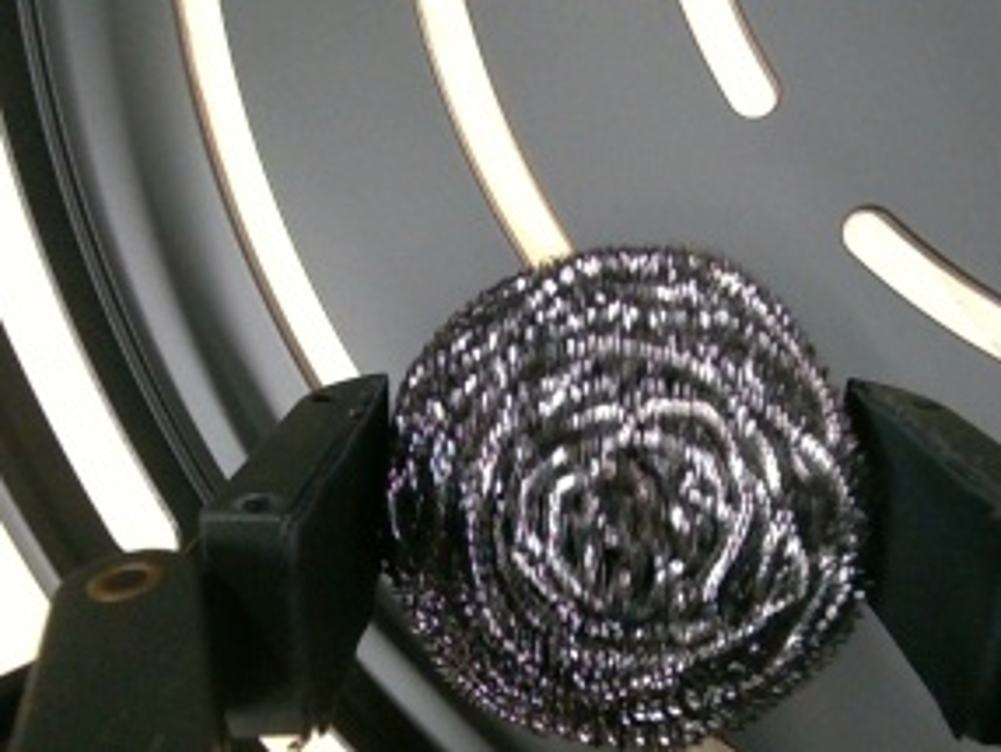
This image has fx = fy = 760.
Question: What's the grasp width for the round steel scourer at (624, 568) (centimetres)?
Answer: 4.7cm

